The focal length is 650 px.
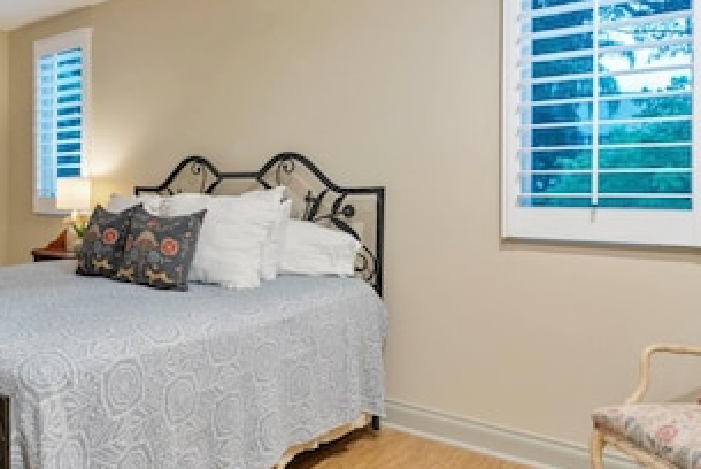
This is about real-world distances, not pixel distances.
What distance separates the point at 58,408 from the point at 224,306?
0.93m

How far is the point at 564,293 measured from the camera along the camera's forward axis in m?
3.08

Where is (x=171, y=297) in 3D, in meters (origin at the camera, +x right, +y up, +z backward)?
(-0.73, -0.26, -2.55)

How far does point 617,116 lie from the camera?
114 inches

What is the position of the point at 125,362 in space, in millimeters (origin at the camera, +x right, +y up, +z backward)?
(-657, -374, -1824)

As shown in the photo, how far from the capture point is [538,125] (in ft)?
9.94

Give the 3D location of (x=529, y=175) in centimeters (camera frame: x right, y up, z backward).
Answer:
(76, 27, -312)

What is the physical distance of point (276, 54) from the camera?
3748mm

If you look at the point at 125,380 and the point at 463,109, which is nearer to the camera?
the point at 125,380

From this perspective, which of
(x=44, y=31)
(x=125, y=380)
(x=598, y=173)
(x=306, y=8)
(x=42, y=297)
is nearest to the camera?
(x=125, y=380)

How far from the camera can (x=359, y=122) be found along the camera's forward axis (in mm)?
3503

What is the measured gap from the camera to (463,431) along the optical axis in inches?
131

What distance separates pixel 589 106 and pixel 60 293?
2317 mm

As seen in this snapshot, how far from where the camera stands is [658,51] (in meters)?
2.82

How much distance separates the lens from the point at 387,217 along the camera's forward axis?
3451 mm

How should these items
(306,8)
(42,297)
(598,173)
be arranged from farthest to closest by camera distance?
(306,8), (598,173), (42,297)

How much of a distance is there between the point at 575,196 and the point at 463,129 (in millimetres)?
570

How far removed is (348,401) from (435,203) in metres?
1.04

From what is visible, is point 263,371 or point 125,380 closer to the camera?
point 125,380

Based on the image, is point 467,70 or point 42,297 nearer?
point 42,297

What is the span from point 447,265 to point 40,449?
7.21 ft

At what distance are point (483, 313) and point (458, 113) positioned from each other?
3.10ft

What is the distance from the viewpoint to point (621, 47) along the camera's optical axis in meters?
2.84
